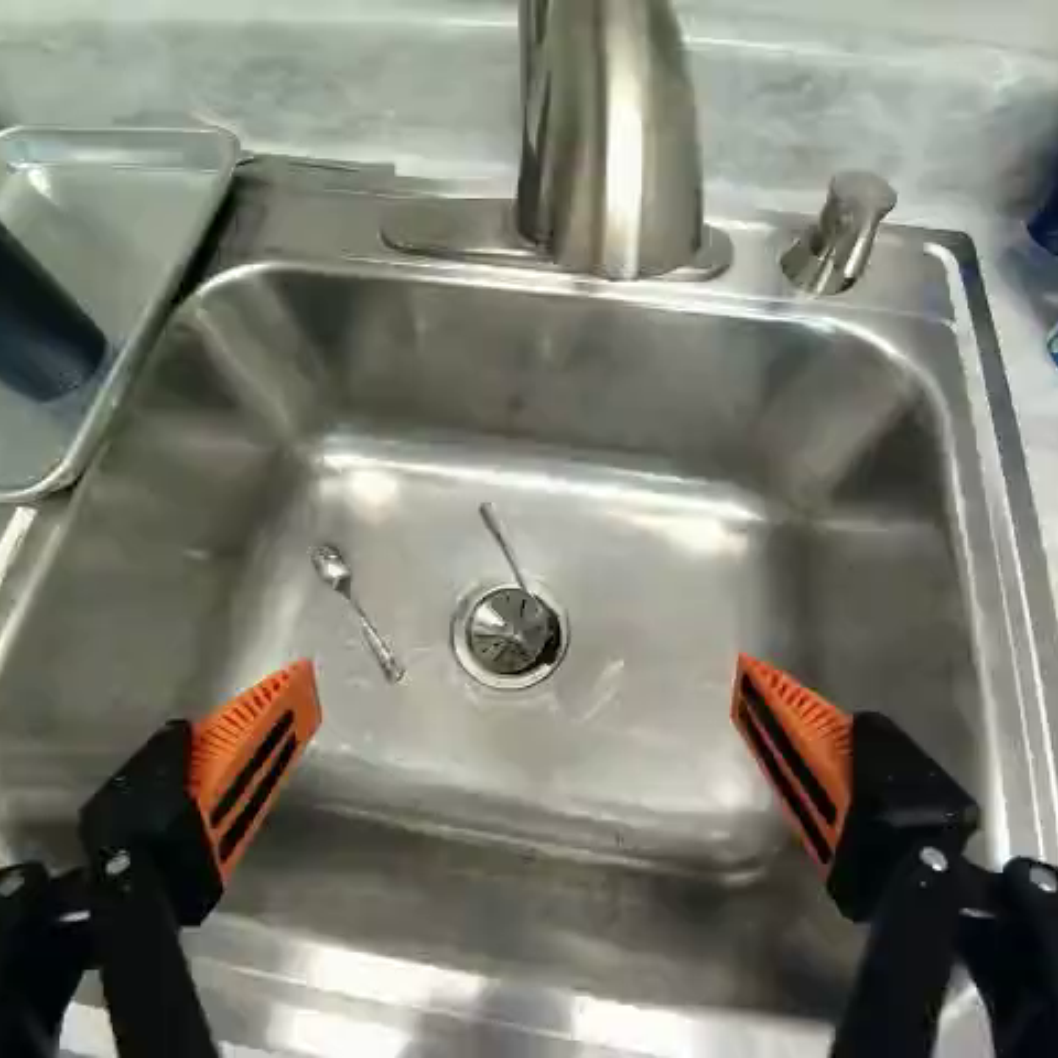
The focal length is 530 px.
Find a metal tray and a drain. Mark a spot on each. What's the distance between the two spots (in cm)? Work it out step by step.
Metal tray: pixel (111, 208), depth ≈ 42.1 cm
Drain: pixel (508, 629), depth ≈ 51.3 cm
Difference in the image plane ≈ 47.9 cm
Depth difference = 51.3 - 42.1 = 9.2 cm
Distance = √(difference in the image plane² + depth difference²) = √(47.9² + 9.2²) = 48.8 cm
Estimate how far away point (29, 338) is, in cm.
31.9
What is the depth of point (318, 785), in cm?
45.5
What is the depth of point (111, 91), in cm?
40.8
